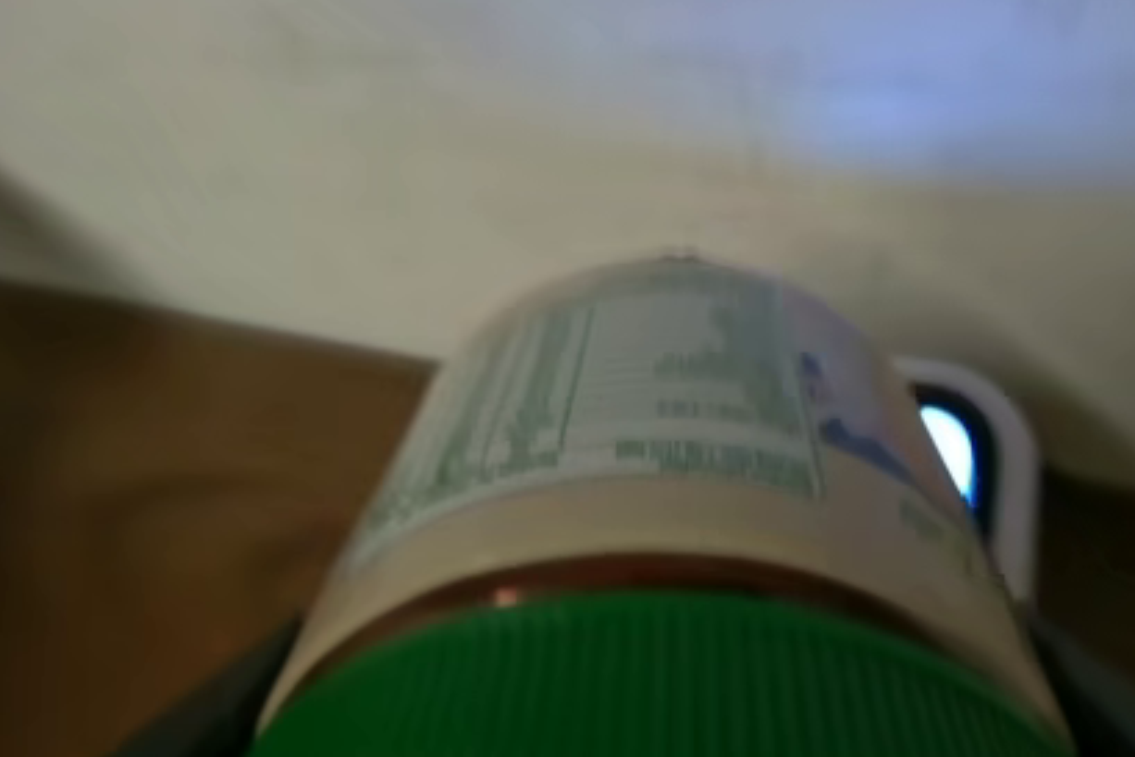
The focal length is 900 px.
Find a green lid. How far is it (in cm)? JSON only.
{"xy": [628, 725], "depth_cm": 5.3}
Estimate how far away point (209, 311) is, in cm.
40.4
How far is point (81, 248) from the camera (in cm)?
40.5
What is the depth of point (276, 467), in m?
0.36
